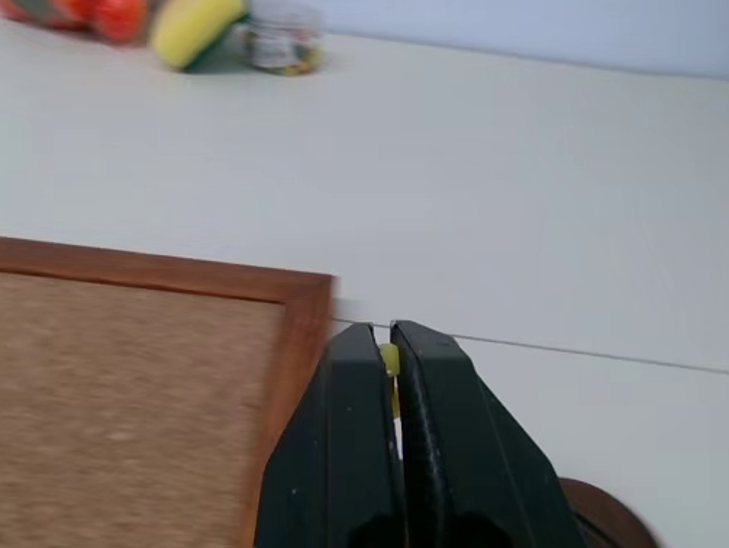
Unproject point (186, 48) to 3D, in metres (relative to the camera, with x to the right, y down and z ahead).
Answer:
(-0.125, -0.158, 0.393)

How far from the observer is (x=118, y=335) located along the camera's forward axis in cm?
17.7

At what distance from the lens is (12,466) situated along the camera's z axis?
5.37 inches

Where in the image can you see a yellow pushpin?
(389, 360)

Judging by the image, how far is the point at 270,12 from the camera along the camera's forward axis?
16.42 inches

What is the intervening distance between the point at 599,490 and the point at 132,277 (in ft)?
0.53

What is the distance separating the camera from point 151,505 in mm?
134

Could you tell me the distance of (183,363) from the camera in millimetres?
173

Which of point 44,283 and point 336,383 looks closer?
point 336,383

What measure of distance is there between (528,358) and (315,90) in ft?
0.90

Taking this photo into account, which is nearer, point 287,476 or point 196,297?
point 287,476

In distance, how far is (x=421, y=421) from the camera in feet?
0.23

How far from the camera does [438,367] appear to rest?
78mm

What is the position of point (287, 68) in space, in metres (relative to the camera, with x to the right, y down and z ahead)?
(-0.058, -0.153, 0.426)

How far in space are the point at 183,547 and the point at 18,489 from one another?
45mm

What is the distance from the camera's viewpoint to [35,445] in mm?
142

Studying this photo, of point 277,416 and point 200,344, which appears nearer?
point 277,416

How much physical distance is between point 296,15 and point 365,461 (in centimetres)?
42.4
